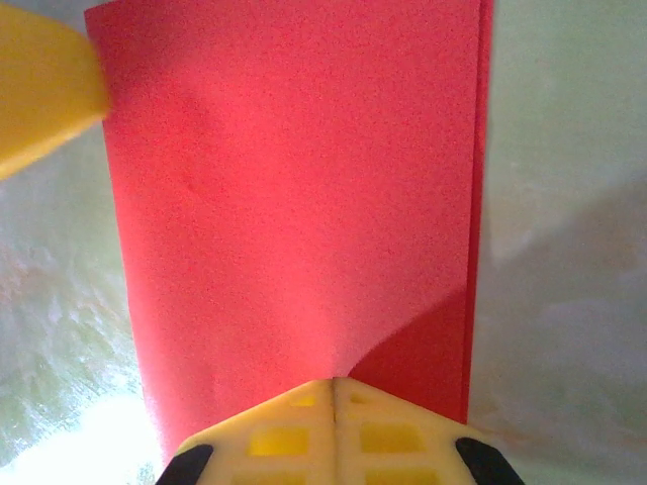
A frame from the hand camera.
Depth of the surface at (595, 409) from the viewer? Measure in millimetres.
67
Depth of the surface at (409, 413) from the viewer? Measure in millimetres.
72
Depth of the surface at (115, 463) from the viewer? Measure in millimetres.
164
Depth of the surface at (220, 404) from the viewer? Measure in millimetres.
118
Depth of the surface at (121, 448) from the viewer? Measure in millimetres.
158
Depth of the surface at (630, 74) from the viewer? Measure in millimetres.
54
